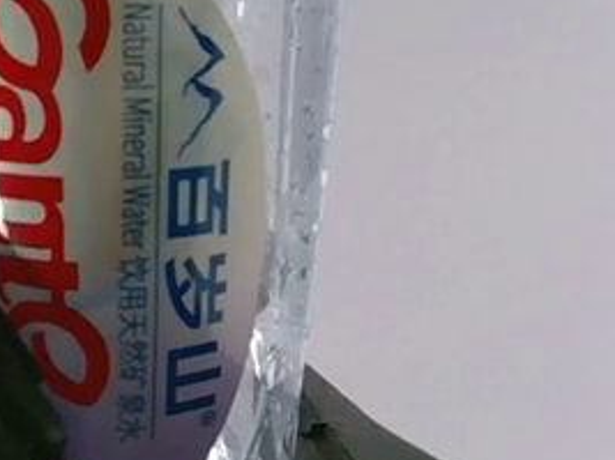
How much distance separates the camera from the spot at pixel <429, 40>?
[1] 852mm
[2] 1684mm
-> [1] 852mm
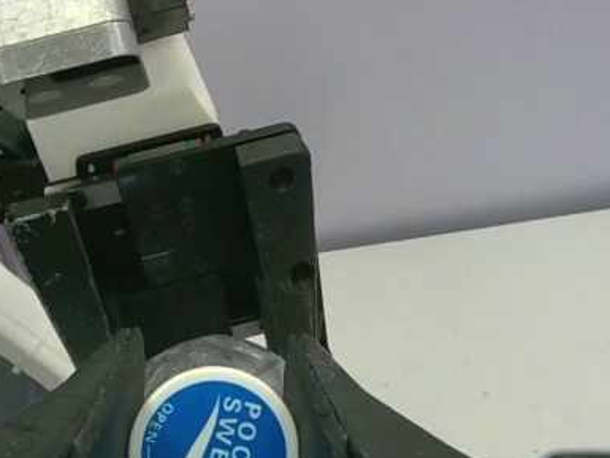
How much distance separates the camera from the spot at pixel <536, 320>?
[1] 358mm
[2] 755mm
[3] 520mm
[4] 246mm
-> [2] 755mm
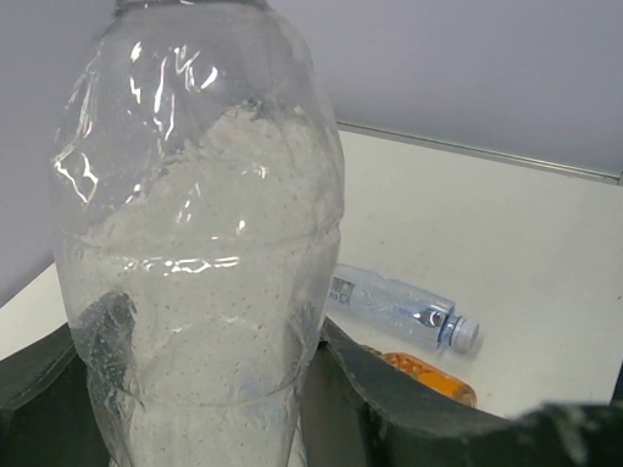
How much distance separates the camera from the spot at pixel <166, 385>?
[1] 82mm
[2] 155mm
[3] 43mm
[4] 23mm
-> [1] 82mm
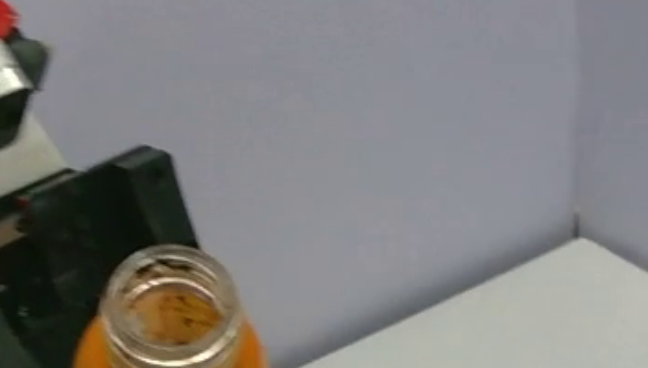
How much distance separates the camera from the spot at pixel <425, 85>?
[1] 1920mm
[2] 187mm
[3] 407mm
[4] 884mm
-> [4] 884mm
